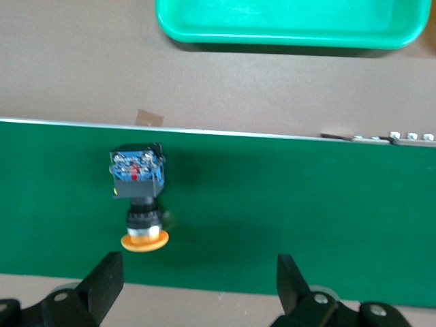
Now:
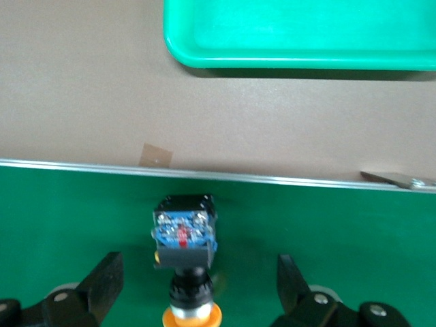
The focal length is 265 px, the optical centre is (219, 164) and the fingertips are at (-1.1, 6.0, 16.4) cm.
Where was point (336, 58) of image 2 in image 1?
[302, 36]
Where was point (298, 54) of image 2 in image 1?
[270, 32]
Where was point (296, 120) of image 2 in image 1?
[268, 90]
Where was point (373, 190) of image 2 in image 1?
[322, 141]
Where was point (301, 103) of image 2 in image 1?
[272, 75]
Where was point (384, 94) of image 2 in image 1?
[340, 68]
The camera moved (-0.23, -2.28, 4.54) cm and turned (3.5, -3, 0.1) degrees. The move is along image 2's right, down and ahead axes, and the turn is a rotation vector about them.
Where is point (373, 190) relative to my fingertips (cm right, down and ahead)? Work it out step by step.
In image 1: (322, 141)
Lens distortion: small
Corrected for the turn = (322, 141) rotated by (-3.5, 3, -0.1) degrees = (338, 157)
Disparity in x = 338 - 373 = -35 px
Pixels from centre = 338 - 219 = 119 px
Depth = (focal length · move right - pixels from centre · move ahead) / disparity = (265 · (-0.23) - 119 · 4.54) / (-35) = (-60.95 - 540.26) / (-35) = -601.21 / (-35) = 17.2 cm
Right of the camera = (x - centre x) · depth / focal length = (373 - 219) · 17.2 / 265 = 10.0 cm
Down from the camera = (y - centre y) · depth / focal length = (190 - 164) · 17.2 / 265 = 1.7 cm
Offset = (right, down, depth) - fingertips = (10.0, 1.7, 17.2) - (-1.1, 6.0, 16.4) = (11.1, -4.3, 0.8) cm
Between the fingers? no
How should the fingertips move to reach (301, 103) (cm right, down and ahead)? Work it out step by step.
In image 1: (272, 75)
Lens distortion: small
Corrected for the turn = (272, 75) rotated by (-3.5, 3, -0.1) degrees = (285, 92)
Disparity in x = 285 - 301 = -16 px
Pixels from centre = 285 - 219 = 66 px
Depth = (focal length · move right - pixels from centre · move ahead) / disparity = (265 · (-0.23) - 66 · 4.54) / (-16) = (-60.95 - 299.64) / (-16) = -360.59 / (-16) = 22.5 cm
Right of the camera = (x - centre x) · depth / focal length = (301 - 219) · 22.5 / 265 = 7.0 cm
Down from the camera = (y - centre y) · depth / focal length = (103 - 164) · 22.5 / 265 = -5.2 cm
Offset = (right, down, depth) - fingertips = (7.0, -5.2, 22.5) - (-1.1, 6.0, 16.4) = (8.1, -11.2, 6.1) cm
Between the fingers? no
